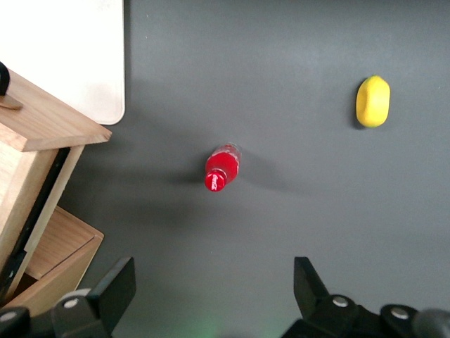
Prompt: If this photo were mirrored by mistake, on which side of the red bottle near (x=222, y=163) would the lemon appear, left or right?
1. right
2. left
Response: 2

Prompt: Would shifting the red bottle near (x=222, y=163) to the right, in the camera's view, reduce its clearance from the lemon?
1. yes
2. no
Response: 1

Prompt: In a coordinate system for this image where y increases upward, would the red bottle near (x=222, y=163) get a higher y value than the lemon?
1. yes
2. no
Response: 2

